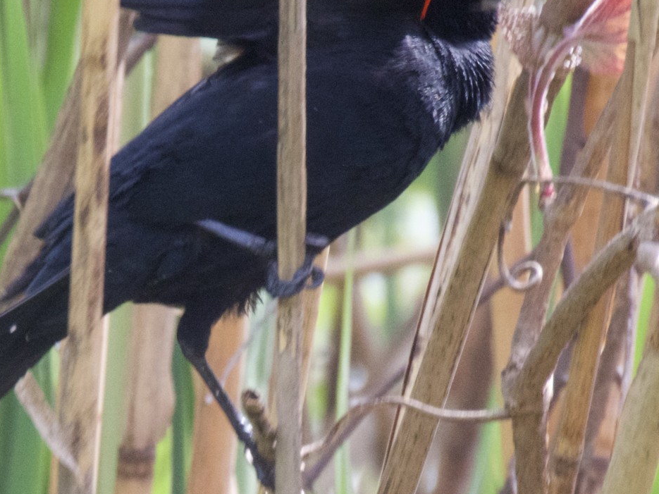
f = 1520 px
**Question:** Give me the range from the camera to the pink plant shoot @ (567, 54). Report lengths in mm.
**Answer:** Roughly 409 mm

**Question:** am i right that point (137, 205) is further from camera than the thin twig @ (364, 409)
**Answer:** Yes

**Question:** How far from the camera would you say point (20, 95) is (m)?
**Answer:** Roughly 0.494 m

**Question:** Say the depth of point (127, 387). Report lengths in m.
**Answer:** Roughly 0.529 m

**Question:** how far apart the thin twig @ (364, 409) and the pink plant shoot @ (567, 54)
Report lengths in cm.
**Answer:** Roughly 11.0 cm

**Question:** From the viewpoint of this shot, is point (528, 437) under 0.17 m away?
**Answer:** No

